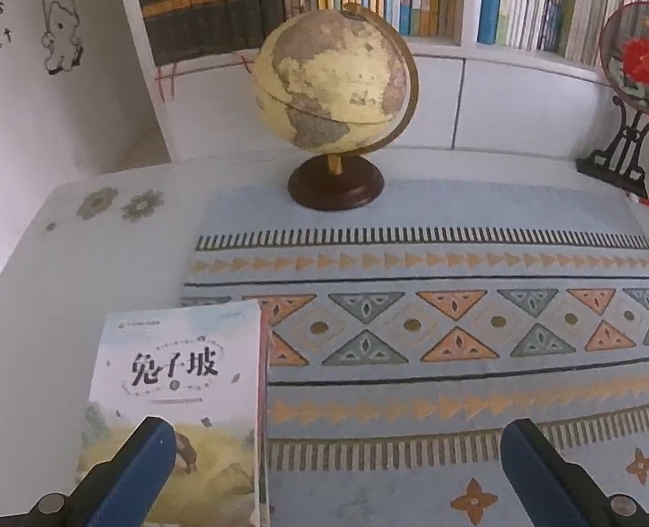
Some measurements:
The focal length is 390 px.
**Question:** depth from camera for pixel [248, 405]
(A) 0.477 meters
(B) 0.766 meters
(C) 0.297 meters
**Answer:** (C) 0.297 meters

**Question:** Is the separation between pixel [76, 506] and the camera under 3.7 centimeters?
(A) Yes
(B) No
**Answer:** (B) No

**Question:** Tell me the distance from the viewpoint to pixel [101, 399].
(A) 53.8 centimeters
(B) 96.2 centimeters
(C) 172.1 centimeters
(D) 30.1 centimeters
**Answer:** (D) 30.1 centimeters

